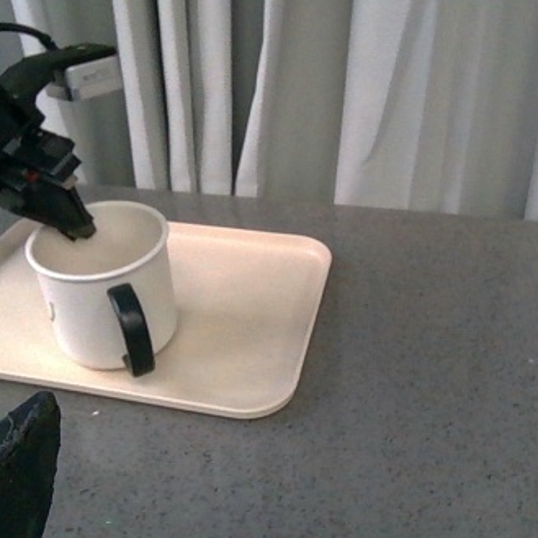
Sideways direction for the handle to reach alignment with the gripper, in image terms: right.
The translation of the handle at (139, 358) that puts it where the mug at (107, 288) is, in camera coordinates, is 0.018 m to the left, 0.047 m up and 0.014 m back.
